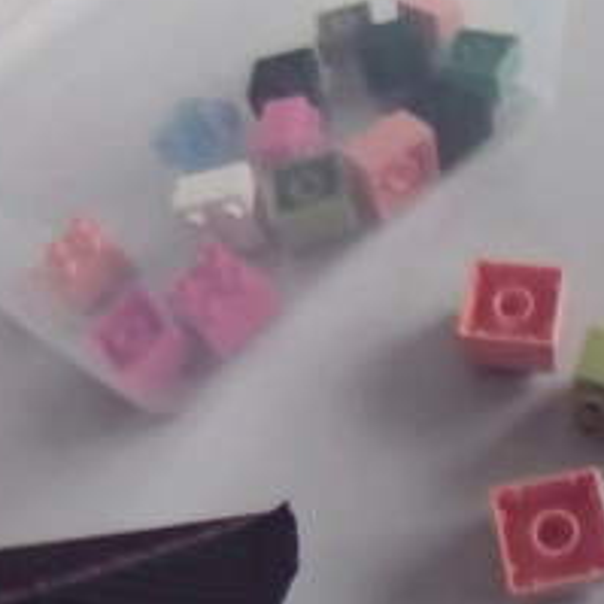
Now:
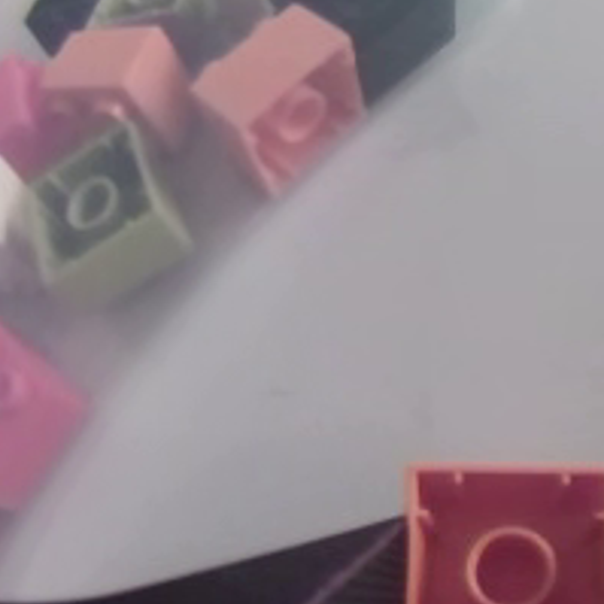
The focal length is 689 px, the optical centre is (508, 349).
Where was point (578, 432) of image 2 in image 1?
[563, 329]
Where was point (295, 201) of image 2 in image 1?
[413, 212]
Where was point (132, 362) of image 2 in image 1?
[309, 288]
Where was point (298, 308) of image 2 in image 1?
[413, 264]
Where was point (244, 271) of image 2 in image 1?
[381, 245]
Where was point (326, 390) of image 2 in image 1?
[425, 304]
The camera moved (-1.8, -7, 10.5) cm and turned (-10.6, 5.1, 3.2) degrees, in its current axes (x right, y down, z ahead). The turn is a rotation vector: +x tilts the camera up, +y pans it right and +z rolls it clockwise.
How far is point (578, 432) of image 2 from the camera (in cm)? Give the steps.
Match in image 1: (563, 329)
Lens distortion: small
With the camera's turn undone = (563, 329) rotated by (10.6, -5.1, -3.2) degrees = (497, 198)
Shift in y = 198 − 432 = -234 px
Pixels from centre = 198 − 349 = -151 px
Depth = (focal length × move down − pixels from centre × move ahead) / shift = (689 × (-7) − (-151) × 10.5) / (-234) = (-4823 − (-1585.5)) / (-234) = -3237.5 / (-234) = 13.8 cm
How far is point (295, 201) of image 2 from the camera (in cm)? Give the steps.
Match in image 1: (413, 212)
Lens distortion: too large to triangulate
Depth ≈ 15.6 cm
